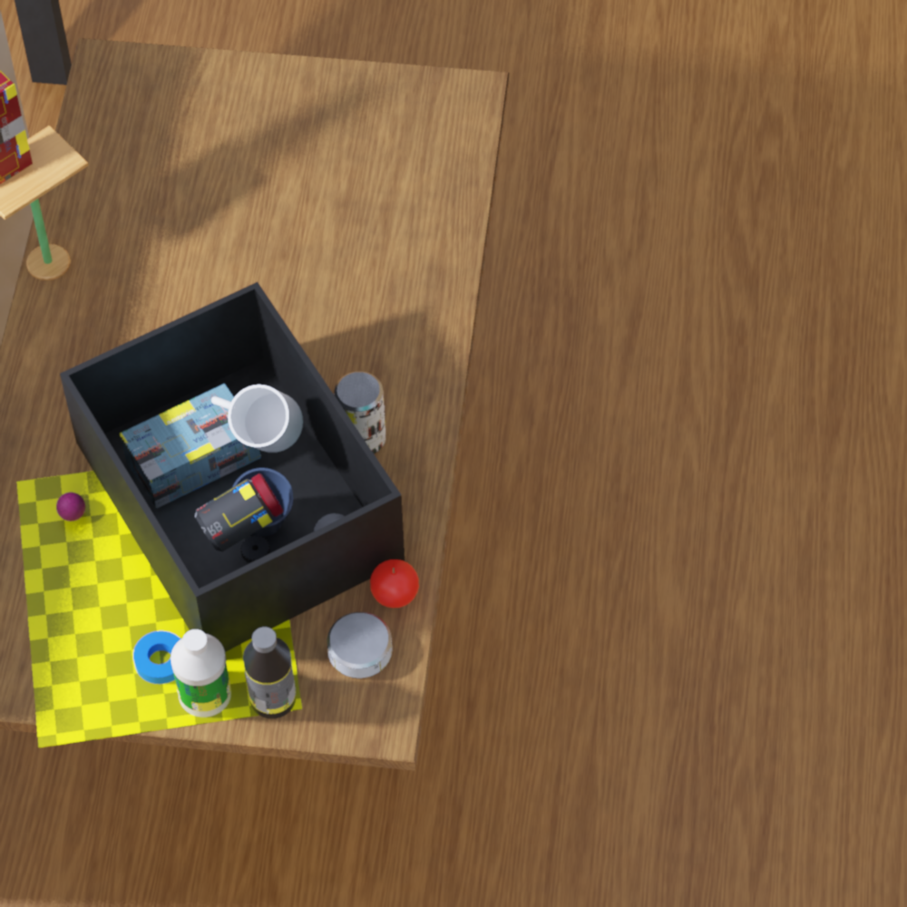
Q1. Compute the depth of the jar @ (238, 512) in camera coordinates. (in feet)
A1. 11.4 feet.

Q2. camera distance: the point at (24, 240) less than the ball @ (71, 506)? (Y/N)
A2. N.

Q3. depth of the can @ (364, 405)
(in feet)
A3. 11.8 feet.

